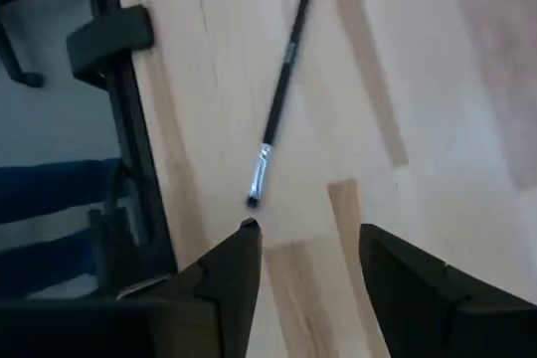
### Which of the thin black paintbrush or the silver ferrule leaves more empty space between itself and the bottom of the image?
The thin black paintbrush.

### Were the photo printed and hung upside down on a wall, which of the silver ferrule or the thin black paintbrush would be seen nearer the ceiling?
The silver ferrule.

